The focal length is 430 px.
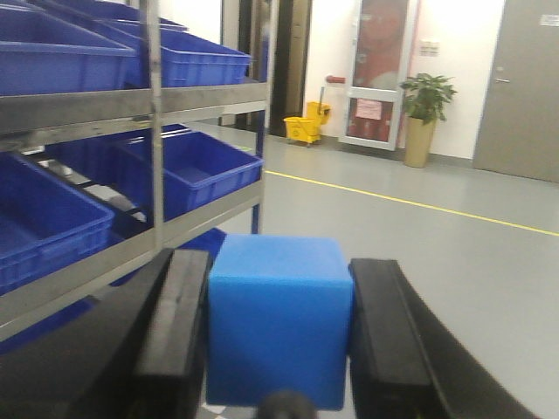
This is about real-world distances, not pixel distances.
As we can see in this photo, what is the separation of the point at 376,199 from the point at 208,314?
11.344 ft

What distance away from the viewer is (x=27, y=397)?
58 millimetres

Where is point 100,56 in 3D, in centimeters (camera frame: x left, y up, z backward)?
(39.2, 31.4, -101.7)

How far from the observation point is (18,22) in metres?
1.149

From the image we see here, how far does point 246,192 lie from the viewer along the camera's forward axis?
1716mm

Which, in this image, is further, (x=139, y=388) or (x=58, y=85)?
(x=58, y=85)

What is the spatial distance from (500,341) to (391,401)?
205.2 centimetres

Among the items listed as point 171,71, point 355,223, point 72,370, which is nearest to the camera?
point 72,370

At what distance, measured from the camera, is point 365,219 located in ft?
9.863

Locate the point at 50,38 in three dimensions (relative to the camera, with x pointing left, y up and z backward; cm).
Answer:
(58.3, 40.7, -116.7)

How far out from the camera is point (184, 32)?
5.074ft

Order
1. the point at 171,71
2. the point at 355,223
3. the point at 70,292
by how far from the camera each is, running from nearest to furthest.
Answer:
the point at 70,292, the point at 171,71, the point at 355,223

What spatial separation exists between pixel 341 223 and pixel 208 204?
158.9 cm

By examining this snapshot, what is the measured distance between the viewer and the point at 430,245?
8.736 feet

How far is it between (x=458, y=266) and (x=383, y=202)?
1.016 m

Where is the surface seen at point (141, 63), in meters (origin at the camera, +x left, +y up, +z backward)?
(0.342, 0.343, -1.172)

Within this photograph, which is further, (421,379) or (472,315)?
(472,315)

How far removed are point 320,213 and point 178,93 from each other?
6.386ft

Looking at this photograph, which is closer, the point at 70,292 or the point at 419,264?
the point at 70,292

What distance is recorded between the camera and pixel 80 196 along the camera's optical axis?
1.145 m

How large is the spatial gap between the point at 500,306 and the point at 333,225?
1098 mm

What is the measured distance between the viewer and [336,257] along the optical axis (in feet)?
0.359

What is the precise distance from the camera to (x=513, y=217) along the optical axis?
322.4cm
